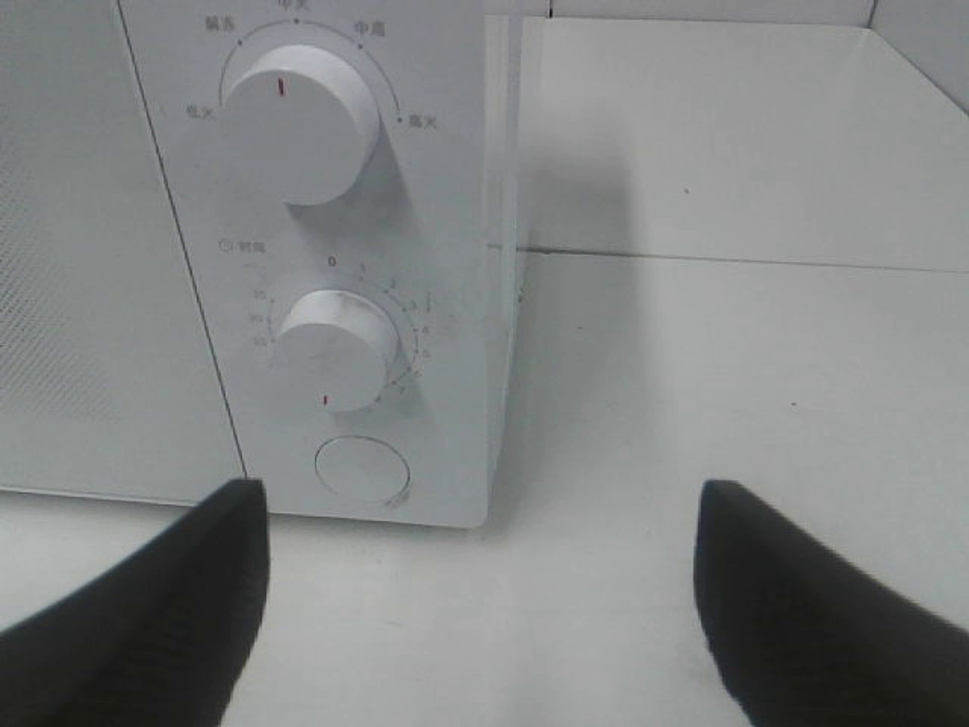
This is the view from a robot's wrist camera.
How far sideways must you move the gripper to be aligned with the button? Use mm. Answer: 44 left
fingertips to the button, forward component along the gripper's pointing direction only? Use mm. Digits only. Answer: 146
